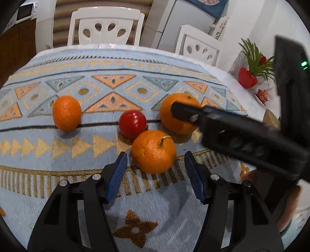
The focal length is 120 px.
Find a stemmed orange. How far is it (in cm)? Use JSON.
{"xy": [153, 151], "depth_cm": 10.3}
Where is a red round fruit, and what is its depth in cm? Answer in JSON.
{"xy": [132, 124], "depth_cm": 12.4}
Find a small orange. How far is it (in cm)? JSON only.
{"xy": [66, 113], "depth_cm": 10.1}
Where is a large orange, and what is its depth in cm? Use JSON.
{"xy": [178, 124], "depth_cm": 14.1}
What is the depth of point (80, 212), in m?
0.072
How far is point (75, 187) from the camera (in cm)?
6.3
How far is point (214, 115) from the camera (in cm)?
6.5
